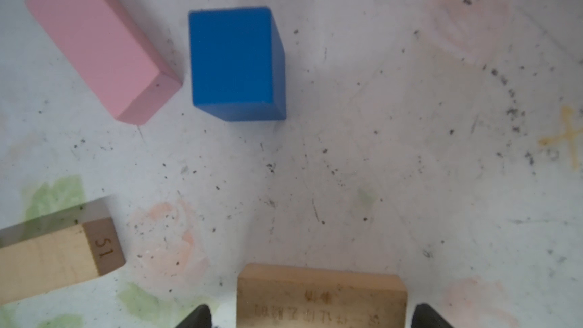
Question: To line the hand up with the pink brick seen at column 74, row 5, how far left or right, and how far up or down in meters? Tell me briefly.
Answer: Go 0.099 m to the left and 0.109 m up.

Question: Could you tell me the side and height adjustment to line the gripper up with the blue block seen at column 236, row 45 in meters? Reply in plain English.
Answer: Needs 0.025 m to the left and 0.093 m up to point at the blue block seen at column 236, row 45.

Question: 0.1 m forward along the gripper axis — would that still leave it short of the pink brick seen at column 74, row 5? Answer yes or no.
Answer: no

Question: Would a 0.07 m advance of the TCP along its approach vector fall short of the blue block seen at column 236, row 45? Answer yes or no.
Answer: no

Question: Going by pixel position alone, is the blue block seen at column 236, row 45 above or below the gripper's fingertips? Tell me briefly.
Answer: In the image, the blue block seen at column 236, row 45 is above the gripper's fingertips.

